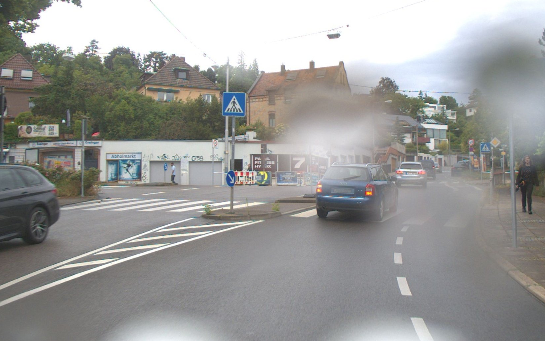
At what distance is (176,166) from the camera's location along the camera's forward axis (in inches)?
1664

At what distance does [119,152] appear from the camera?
41908 mm

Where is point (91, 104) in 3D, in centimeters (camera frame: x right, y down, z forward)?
(-1604, -557, 4747)

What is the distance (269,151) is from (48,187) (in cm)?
3346

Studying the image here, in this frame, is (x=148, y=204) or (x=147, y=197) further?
(x=147, y=197)

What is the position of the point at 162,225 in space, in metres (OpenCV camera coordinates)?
(-2.54, 1.21, 12.44)

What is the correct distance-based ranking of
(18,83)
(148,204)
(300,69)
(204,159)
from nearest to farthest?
(148,204) → (204,159) → (18,83) → (300,69)

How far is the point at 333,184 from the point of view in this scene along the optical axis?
43.4 feet

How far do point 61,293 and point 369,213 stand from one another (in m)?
8.96

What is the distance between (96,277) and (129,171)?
119 ft

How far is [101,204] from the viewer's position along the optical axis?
18634mm

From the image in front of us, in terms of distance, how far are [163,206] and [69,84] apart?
1434 inches

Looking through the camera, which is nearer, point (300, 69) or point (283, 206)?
point (283, 206)

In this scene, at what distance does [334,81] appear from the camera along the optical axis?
7014 cm

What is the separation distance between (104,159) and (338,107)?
37.5m

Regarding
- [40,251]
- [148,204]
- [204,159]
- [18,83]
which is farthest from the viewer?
[18,83]

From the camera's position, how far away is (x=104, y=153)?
41880 mm

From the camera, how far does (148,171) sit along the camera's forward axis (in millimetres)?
41920

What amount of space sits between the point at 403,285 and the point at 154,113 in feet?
143

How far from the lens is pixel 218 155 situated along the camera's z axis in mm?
42175

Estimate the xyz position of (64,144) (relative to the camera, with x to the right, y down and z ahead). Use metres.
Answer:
(-16.33, -1.91, 42.06)

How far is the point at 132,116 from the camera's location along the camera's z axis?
154 ft

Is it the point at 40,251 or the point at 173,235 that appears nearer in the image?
the point at 40,251
